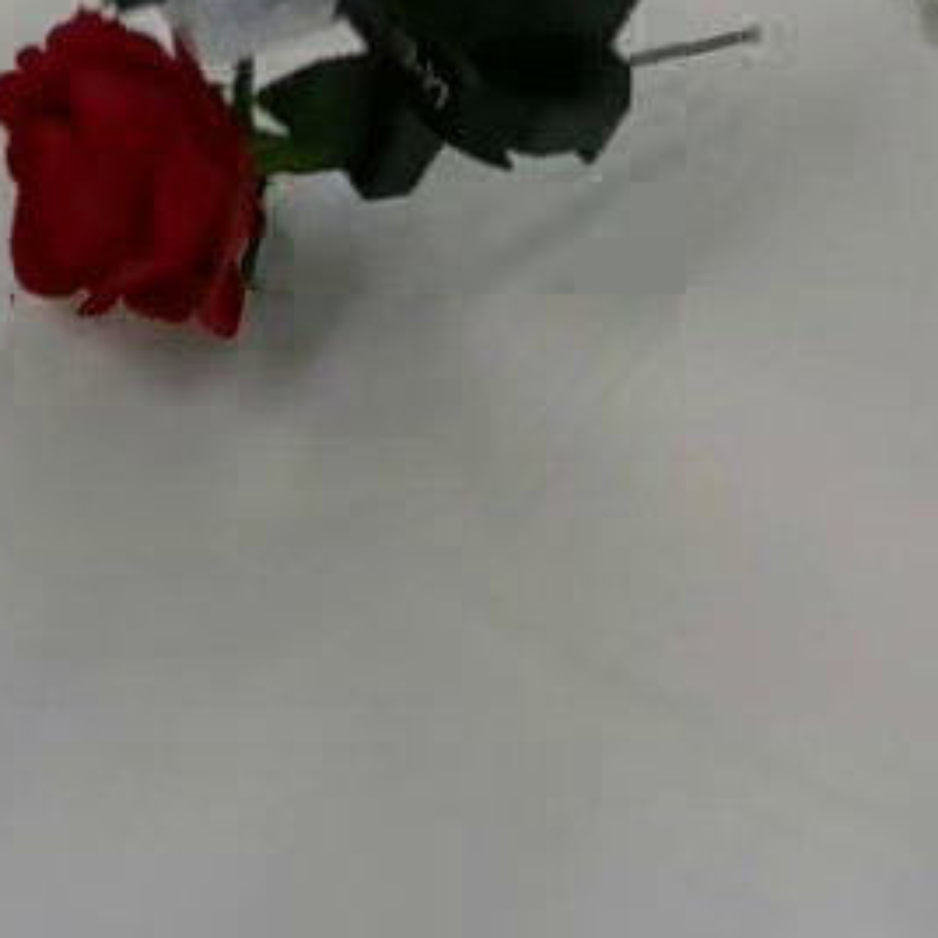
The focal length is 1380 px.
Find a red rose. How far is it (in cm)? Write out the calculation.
Location: (120, 166)
Edges: (96, 314), (140, 38)
Size in the image = √((140 − 96)² + (314 − 38)²) = 279 px
True size ≈ 7.7 cm
Depth = focal length × true size ÷ size in the image = 1380 × 7.7 ÷ 279 = 38.1 cm
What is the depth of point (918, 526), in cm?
48.4
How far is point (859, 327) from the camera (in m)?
0.531
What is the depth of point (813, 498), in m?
0.474
